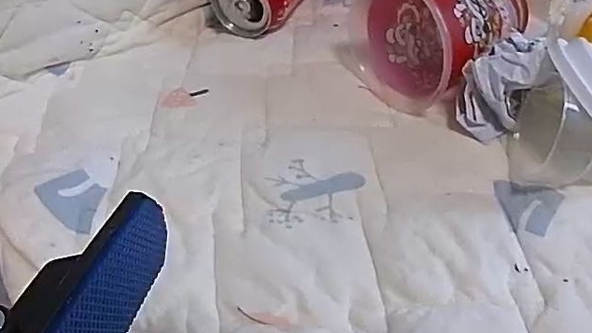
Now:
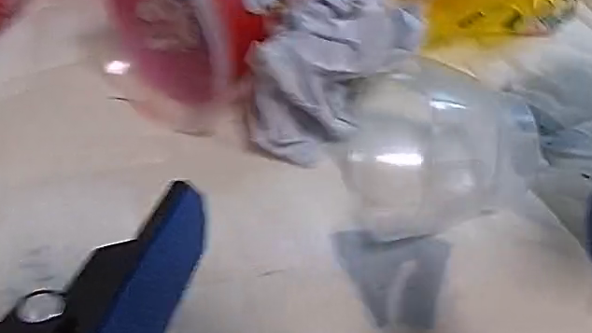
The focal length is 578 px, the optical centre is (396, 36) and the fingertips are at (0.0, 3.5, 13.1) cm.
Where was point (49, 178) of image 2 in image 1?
[308, 125]
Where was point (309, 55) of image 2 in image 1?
[499, 70]
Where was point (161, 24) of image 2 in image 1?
[398, 46]
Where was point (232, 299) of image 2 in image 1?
[425, 204]
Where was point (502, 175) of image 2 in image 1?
out of view
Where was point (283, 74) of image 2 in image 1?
[482, 79]
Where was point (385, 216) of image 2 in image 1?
[526, 175]
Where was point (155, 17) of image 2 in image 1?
[395, 41]
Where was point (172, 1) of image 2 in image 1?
[407, 33]
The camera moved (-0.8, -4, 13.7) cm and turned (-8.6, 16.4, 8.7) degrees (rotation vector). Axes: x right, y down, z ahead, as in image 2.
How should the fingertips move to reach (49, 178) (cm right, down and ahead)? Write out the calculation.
In image 1: (308, 125)
Lens distortion: too large to triangulate
Depth by eye ≈ 20.2 cm
Right of the camera ≈ -14.4 cm
Down from the camera ≈ 5.9 cm
From the fingertips = (right, down, depth) - fingertips = (-14.4, 5.9, 20.2) - (0.0, 3.5, 13.1) = (-14.4, 2.4, 7.1) cm
Between the fingers? no
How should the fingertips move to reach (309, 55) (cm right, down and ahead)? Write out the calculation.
In image 1: (499, 70)
Lens distortion: small
Without the rotation = (499, 70) rotated by (8.6, -16.4, -8.7) degrees = (330, -20)
Disparity in y = -20 - 55 = -75 px
Pixels from centre = -20 - 36 = -56 px
Depth = (focal length · move down - pixels from centre · move ahead) / disparity = (578 · (-4) - (-56) · 13.7) / (-75) = (-2312 - (-767.2)) / (-75) = -1544.8 / (-75) = 20.6 cm
Right of the camera = (x - centre x) · depth / focal length = (309 - 396) · 20.6 / 578 = -3.1 cm
Down from the camera = (y - centre y) · depth / focal length = (55 - 36) · 20.6 / 578 = 0.7 cm
From the fingertips = (right, down, depth) - fingertips = (-3.1, 0.7, 20.6) - (0.0, 3.5, 13.1) = (-3.1, -2.8, 7.5) cm
Between the fingers? no
